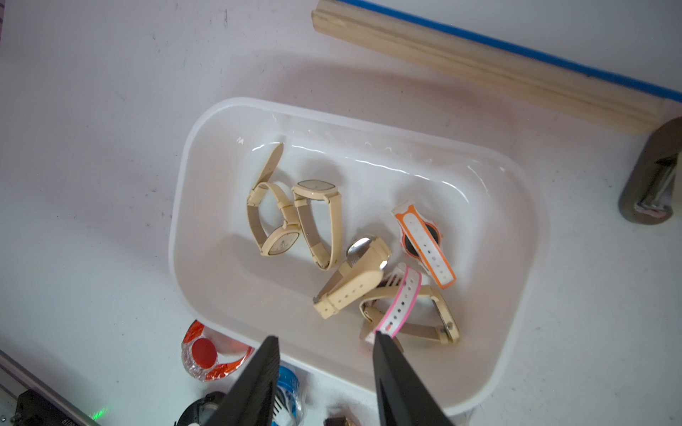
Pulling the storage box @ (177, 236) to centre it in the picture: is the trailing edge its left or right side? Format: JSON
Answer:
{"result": "left"}
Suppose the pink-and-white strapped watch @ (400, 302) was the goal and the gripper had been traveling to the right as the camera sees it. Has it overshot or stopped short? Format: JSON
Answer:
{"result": "stopped short"}
